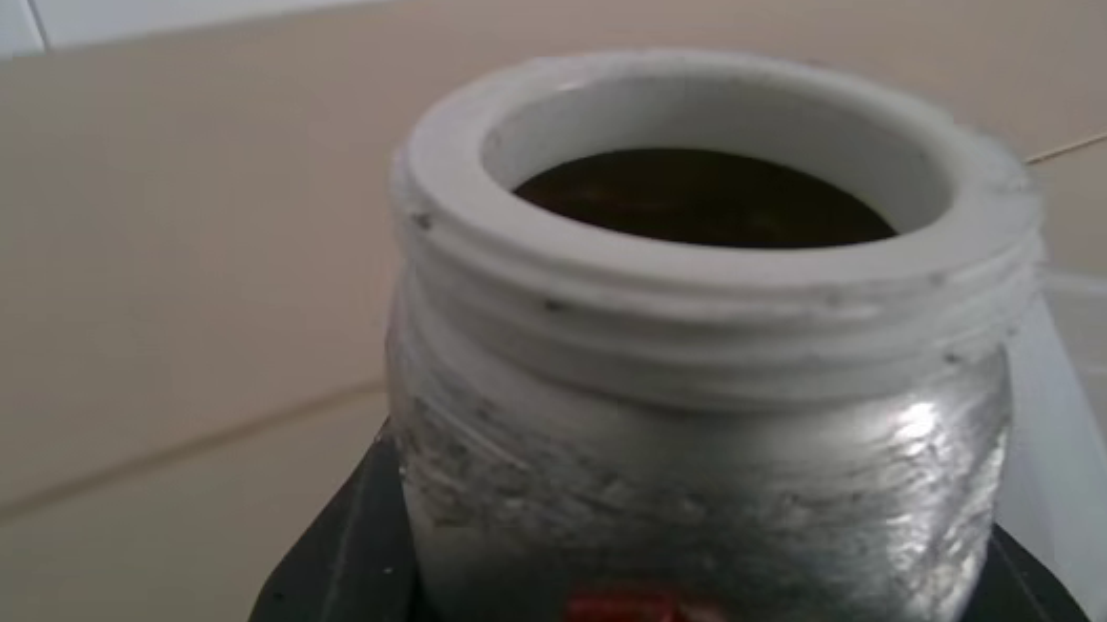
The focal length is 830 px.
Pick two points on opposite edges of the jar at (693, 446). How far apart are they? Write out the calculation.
Actual size ≈ 4.3 cm
Edge pixels: (397, 440), (1002, 454)
Size in pixels = √((1002 - 397)² + (454 - 440)²) = 605 px
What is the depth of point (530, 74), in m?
0.065
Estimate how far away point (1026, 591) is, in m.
0.065
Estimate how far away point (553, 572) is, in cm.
5.5
